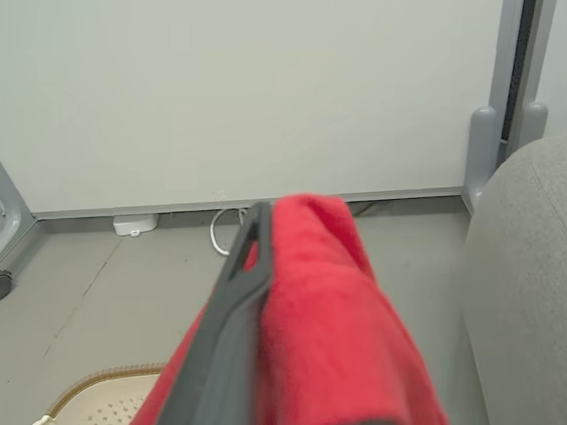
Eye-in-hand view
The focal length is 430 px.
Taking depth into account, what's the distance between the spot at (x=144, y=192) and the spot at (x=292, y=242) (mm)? 863 mm
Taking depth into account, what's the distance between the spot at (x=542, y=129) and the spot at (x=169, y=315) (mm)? 725 mm
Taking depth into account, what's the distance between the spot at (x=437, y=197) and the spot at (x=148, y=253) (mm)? 630 mm
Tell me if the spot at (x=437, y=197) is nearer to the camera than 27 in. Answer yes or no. no
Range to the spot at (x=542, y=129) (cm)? 71.9 cm
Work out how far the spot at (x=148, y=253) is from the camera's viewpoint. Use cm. 90.7 cm
